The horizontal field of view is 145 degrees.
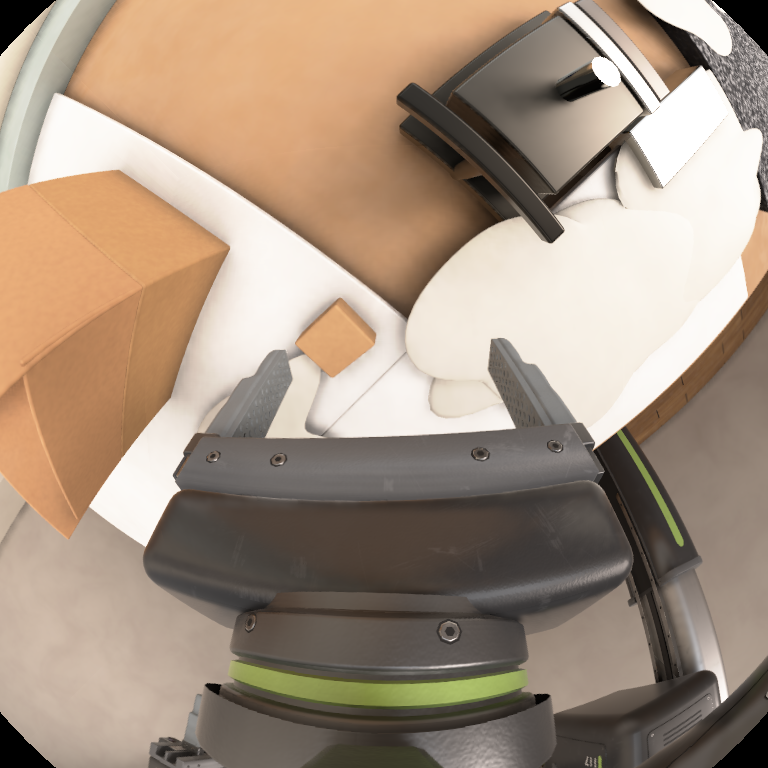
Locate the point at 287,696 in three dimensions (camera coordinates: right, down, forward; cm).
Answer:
(-1.3, 4.3, 2.4)

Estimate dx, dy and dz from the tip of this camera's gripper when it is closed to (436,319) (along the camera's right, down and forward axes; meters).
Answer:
(0.034, -0.030, 0.039)

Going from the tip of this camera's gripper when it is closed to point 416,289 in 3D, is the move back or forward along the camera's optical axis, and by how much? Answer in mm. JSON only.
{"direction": "forward", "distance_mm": 56}

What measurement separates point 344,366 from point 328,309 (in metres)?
0.044

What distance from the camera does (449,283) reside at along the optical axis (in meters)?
0.188

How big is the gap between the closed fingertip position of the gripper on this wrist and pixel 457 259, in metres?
0.081

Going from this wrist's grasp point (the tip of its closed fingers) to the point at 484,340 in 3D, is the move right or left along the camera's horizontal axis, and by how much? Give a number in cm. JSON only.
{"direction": "right", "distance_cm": 6.9}

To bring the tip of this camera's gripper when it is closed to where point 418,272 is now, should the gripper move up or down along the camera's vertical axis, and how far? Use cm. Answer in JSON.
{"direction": "up", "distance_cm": 6.8}

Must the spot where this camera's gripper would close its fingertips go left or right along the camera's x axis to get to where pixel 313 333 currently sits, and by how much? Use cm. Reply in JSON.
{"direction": "left", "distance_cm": 5.2}

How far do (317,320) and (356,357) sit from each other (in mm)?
38

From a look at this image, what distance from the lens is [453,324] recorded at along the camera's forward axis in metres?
0.203

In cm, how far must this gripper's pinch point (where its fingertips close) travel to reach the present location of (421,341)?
5.7

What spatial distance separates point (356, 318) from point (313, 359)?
0.044 meters

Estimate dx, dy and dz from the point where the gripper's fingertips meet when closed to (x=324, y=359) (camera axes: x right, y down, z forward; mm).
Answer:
(-46, -4, 56)

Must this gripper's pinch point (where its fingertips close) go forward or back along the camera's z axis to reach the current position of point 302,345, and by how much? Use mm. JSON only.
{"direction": "forward", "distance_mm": 50}

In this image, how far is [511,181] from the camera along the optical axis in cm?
10.6

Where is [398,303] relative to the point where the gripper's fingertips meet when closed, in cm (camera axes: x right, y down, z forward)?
(0.9, -4.8, 6.4)

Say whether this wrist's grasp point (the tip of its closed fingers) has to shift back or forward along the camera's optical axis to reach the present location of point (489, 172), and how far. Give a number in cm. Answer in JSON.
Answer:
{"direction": "back", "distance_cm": 5.8}

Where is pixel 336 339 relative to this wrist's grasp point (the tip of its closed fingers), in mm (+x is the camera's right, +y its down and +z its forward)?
(-35, -17, 46)

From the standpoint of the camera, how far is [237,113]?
5.58 inches
